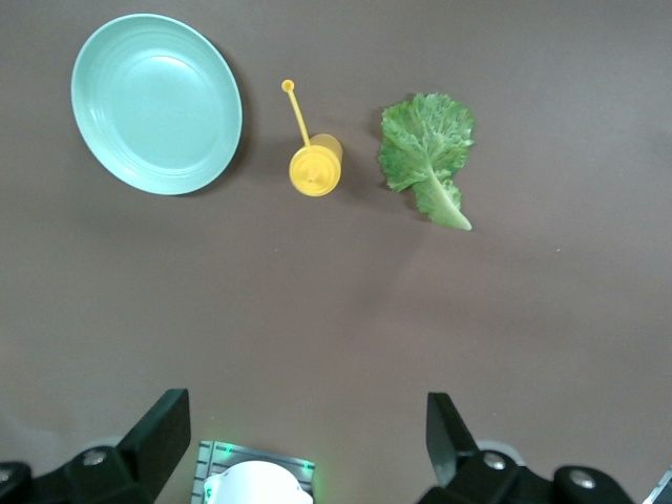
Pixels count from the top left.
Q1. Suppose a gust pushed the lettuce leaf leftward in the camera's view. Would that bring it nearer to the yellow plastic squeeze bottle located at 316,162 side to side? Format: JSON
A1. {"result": "yes"}

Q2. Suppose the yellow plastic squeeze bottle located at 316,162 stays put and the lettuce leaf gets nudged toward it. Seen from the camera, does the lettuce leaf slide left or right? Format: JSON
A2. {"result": "left"}

